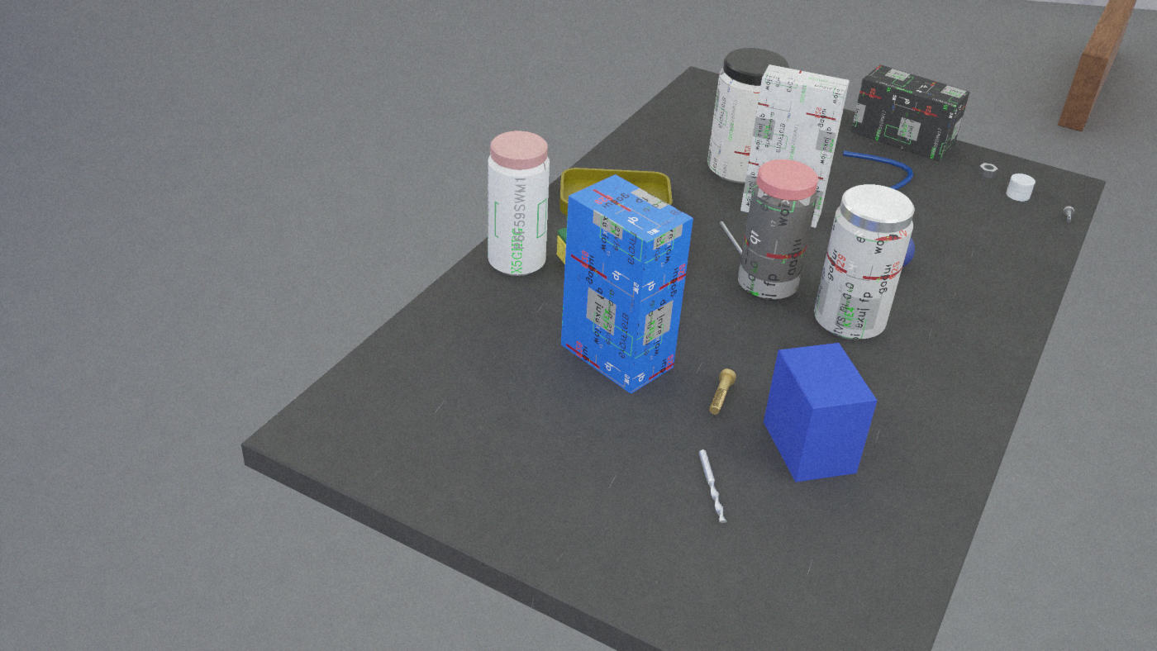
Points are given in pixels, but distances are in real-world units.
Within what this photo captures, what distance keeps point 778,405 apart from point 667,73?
2.868 metres

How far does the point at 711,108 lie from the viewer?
1533 mm

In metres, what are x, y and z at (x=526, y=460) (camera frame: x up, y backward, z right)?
(-0.118, -0.980, -0.045)

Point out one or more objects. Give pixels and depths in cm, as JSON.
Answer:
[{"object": "jar", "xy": [778, 229], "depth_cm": 112.6}, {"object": "box", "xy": [796, 125], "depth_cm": 123.9}]

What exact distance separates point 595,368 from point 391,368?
0.195 m

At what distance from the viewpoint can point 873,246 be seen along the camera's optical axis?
3.490ft

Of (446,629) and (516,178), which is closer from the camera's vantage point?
(516,178)

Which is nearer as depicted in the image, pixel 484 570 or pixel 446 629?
pixel 484 570

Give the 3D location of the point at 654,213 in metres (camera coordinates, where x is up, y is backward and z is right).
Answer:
(0.099, -0.986, 0.067)

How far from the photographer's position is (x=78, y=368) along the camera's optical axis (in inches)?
94.86

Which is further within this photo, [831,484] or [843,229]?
[843,229]

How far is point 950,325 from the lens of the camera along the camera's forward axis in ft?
3.832

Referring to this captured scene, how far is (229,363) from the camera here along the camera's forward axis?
2.447 m

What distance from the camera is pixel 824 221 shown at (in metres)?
1.316

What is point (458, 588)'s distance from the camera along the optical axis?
6.547 ft

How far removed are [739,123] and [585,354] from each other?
15.86 inches

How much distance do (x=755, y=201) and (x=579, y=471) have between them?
0.345 metres

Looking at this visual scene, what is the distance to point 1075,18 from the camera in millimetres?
4278
